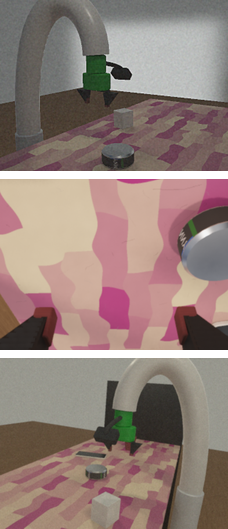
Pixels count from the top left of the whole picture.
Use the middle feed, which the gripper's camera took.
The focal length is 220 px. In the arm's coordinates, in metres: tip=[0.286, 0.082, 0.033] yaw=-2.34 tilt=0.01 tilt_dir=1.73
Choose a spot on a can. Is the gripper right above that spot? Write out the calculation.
Can: pixel (220, 243)
Going straight down, the gripper lands at: (118, 200)
Gap right in the image ≈ 0.101 m
Gap up in the image ≈ -0.026 m
Image right, in the arm's axes = (cos(yaw), sin(yaw)) = (cos(-2.34), sin(-2.34)) = (-0.696, -0.718)
Image up, in the arm's axes = (-sin(yaw), cos(yaw)) = (0.718, -0.696)
Move = gap right · image right + gap up · image up = 0.101 · (-0.696, -0.718) + (-0.026) · (0.718, -0.696) = (-0.089, -0.054) m
New position = tip + move = (0.286, 0.082) + (-0.089, -0.054) = (0.197, 0.028) m
Length of the move = √((-0.089)² + (-0.054)²) = 0.104 m
Lined up (within 0.02 m)? 0.104 ≥ 0.02, so no
